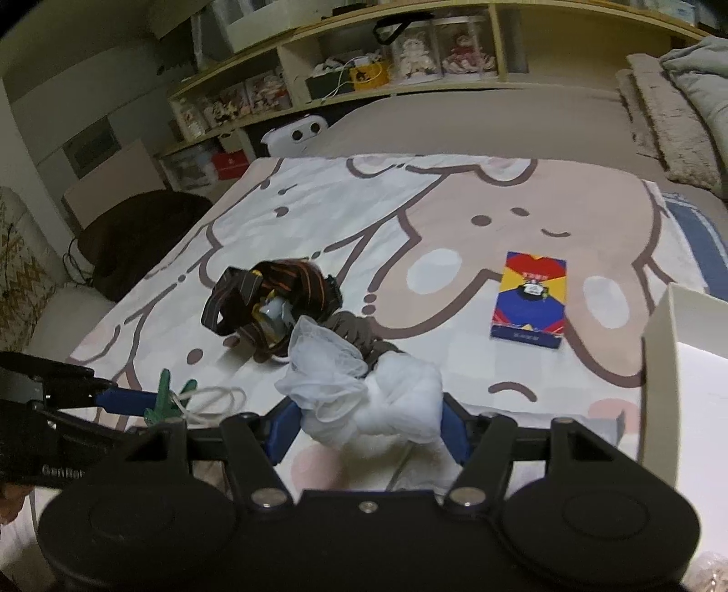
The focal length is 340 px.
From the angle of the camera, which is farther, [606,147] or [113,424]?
[606,147]

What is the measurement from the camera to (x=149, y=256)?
2.889ft

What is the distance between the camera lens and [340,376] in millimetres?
127

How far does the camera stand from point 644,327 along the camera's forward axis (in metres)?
0.219

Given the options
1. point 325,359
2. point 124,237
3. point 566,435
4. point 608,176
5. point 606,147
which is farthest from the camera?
point 124,237

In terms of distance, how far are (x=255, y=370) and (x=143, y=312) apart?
0.711 ft

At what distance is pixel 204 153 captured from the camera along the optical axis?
1374mm

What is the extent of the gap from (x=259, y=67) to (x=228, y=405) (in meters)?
1.445

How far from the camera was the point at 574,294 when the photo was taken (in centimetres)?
26.5

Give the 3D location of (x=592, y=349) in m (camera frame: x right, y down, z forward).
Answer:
(0.174, 0.026, 0.227)

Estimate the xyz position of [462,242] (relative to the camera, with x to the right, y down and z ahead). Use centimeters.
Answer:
(9.3, -7.6, 33.9)

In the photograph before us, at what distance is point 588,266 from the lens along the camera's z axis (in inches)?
10.98

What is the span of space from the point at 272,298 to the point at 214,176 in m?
1.538

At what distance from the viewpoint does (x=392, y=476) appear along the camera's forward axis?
0.663 ft

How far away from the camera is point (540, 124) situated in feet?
1.829

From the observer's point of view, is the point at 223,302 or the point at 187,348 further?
the point at 187,348

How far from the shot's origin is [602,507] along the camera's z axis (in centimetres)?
4.4

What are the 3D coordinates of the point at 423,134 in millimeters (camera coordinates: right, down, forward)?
(102, -360, 599)

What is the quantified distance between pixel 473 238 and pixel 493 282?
0.219ft

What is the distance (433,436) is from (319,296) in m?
0.184

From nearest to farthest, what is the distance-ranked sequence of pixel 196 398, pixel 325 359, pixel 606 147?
pixel 325 359 → pixel 196 398 → pixel 606 147

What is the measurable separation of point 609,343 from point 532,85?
2.801 ft

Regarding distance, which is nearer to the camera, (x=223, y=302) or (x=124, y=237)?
(x=223, y=302)
